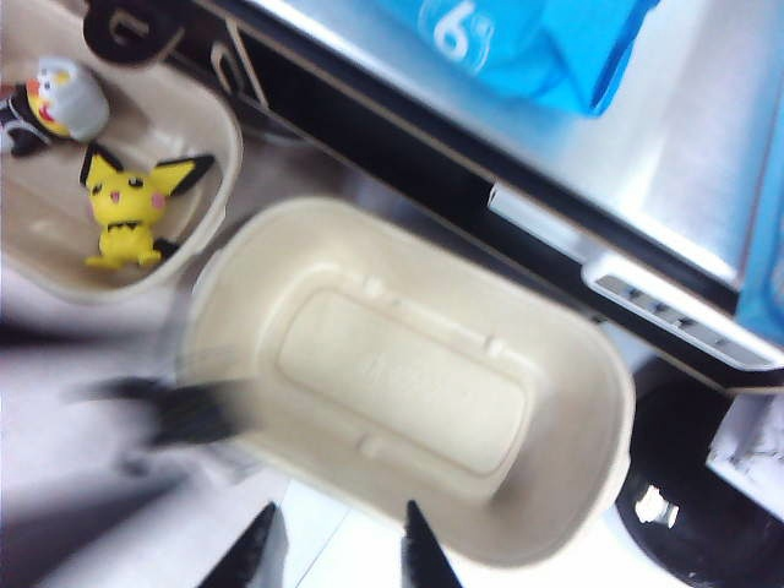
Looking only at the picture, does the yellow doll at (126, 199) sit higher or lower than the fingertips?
higher
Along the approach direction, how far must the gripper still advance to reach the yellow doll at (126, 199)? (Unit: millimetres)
191 millimetres
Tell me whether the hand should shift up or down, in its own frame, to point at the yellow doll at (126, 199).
down
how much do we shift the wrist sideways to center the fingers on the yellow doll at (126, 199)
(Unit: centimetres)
12.8 centimetres to the left
